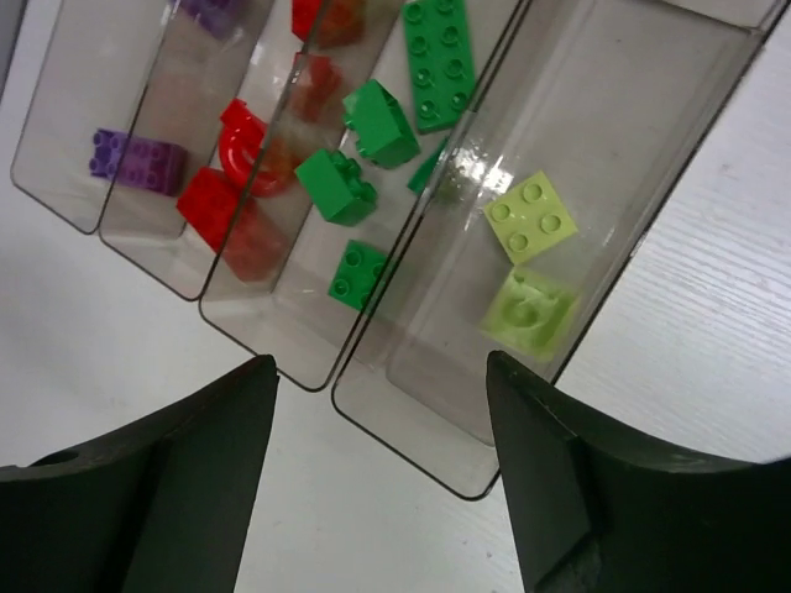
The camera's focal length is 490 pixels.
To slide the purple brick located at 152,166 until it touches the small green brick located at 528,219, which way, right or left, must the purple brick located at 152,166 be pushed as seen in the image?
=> Right.
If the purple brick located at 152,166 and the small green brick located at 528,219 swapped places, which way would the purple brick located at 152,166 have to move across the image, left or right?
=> Right.
